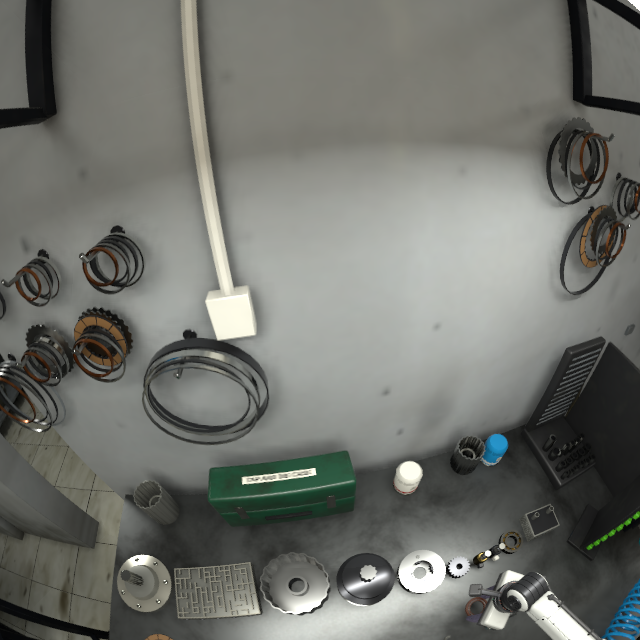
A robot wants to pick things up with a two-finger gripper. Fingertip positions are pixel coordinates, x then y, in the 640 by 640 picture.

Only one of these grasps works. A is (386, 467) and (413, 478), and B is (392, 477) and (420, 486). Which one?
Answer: B

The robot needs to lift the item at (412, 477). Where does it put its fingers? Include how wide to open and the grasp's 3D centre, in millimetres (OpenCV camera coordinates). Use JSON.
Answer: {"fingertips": [[393, 472], [422, 480]], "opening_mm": 90, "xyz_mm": [249, 444, 797]}

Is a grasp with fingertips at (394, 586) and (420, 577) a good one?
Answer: No

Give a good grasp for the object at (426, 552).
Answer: [[403, 555], [417, 570]]

